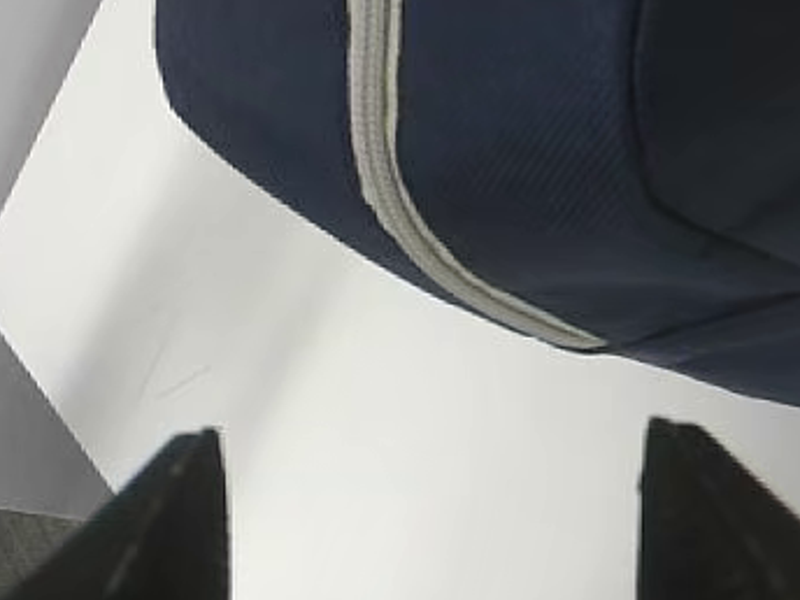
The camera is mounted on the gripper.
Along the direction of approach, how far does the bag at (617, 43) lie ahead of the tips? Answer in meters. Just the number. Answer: 0.038
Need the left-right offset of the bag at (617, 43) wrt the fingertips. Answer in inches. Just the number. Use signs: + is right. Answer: 0.9
